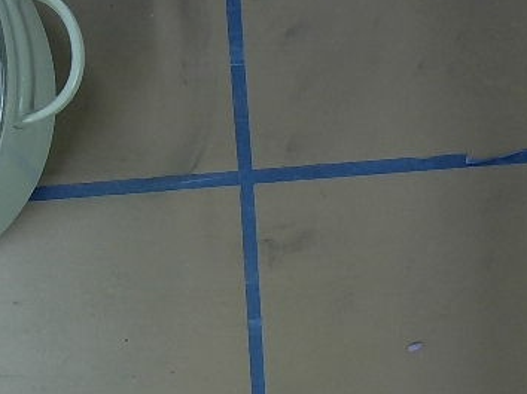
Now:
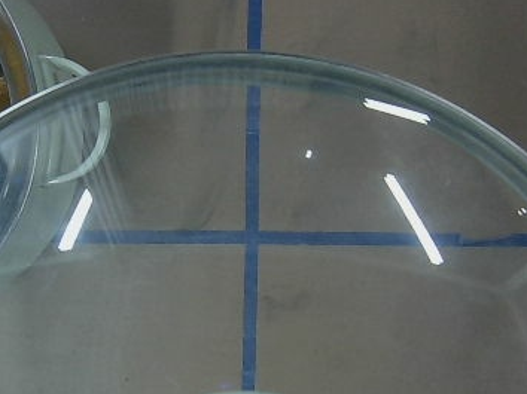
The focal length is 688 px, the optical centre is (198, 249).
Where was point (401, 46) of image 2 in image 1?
out of view
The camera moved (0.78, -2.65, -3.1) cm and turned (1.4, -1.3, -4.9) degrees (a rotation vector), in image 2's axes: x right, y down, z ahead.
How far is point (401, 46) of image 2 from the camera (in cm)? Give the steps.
Match in image 1: out of view, so can't triangulate
Estimated depth: about 49.1 cm
